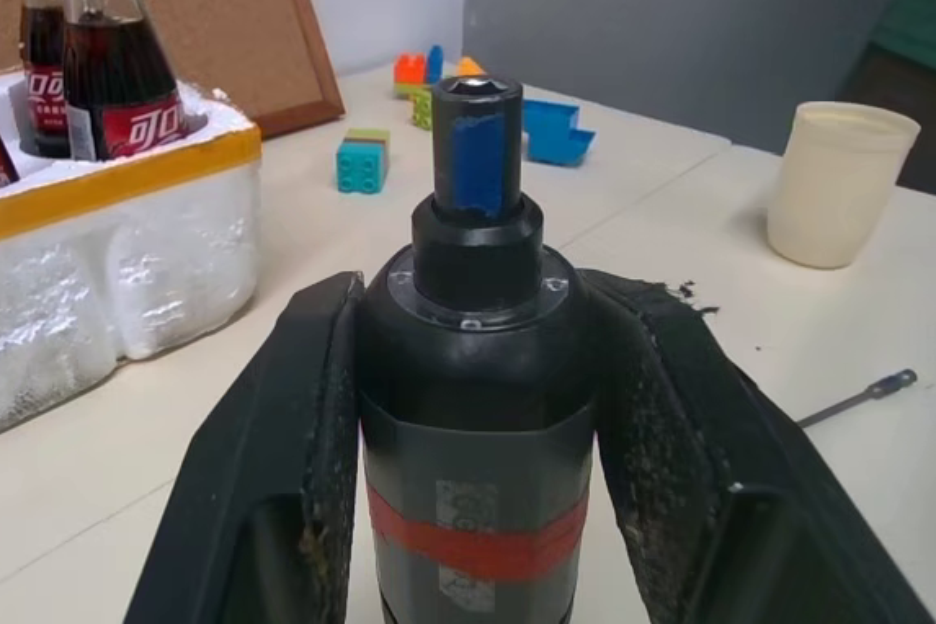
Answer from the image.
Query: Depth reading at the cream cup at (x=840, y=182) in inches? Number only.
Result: 14.0
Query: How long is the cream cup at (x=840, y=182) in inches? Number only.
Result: 3.9
